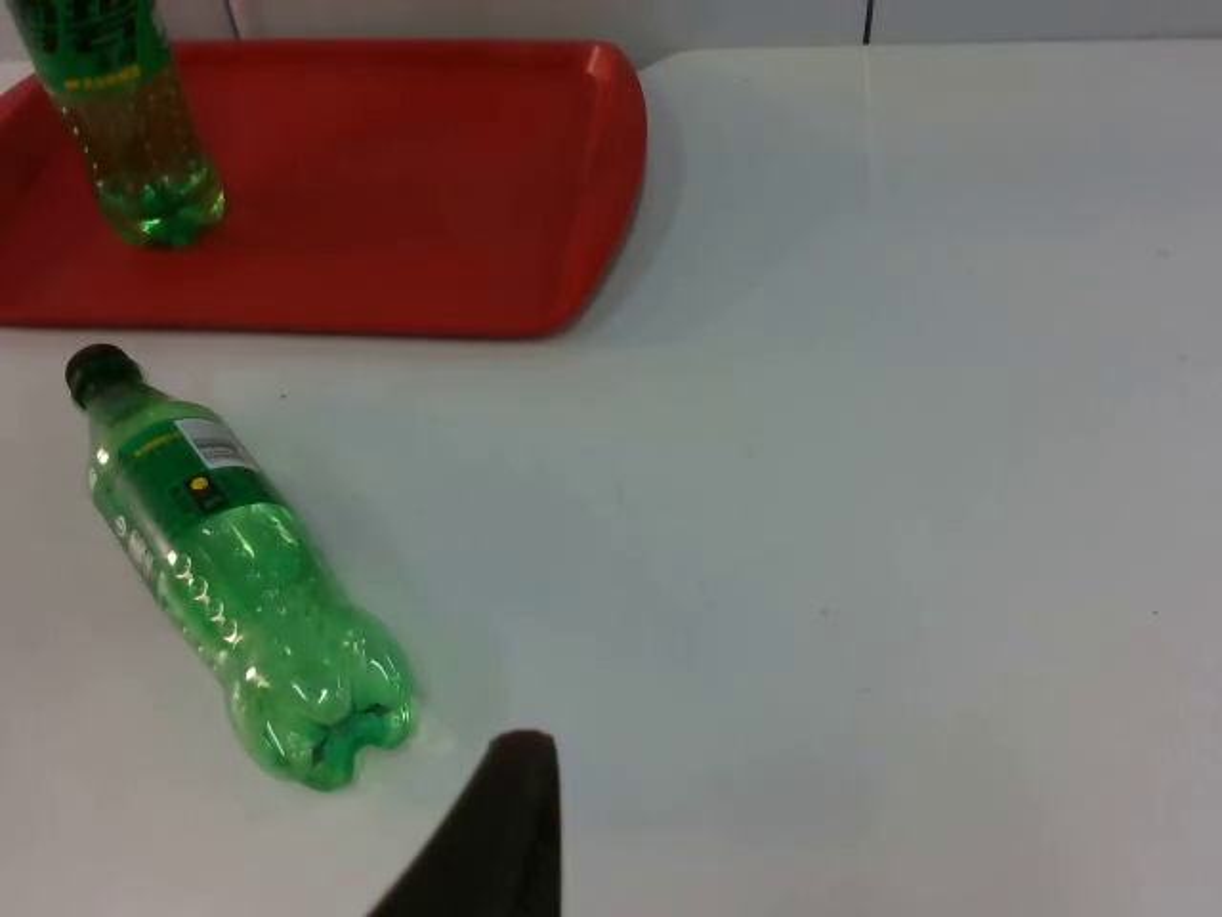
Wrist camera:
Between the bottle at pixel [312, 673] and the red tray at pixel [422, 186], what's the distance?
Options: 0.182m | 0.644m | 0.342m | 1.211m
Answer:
0.342m
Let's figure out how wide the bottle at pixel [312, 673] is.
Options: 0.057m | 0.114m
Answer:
0.057m
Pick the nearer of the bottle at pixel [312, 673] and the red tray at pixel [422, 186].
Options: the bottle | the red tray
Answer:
the bottle
